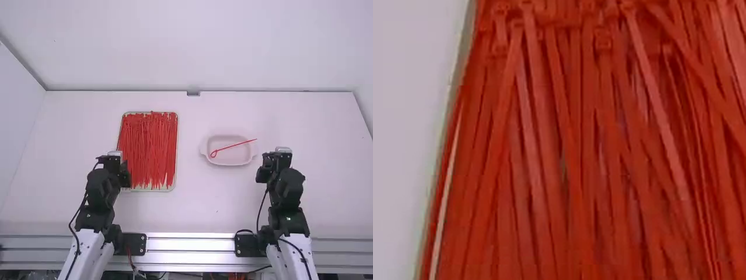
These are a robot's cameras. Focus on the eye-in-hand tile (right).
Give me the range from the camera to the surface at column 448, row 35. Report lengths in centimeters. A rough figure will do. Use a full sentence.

The estimated depth of the surface at column 448, row 35 from the camera is 35 centimeters.

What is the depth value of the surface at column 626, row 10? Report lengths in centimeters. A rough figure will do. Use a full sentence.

The depth of the surface at column 626, row 10 is 33 centimeters.

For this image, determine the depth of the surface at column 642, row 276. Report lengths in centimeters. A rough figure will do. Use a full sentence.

Relative to the camera, the surface at column 642, row 276 sits at a depth of 24 centimeters.

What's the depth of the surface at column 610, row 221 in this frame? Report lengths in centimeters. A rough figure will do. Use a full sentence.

Seen from the camera, the surface at column 610, row 221 lies at a depth of 25 centimeters.

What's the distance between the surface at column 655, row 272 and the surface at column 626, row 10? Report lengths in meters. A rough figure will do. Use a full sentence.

As the crow flies, the surface at column 655, row 272 to the surface at column 626, row 10 is 0.17 meters.

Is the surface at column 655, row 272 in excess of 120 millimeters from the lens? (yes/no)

yes

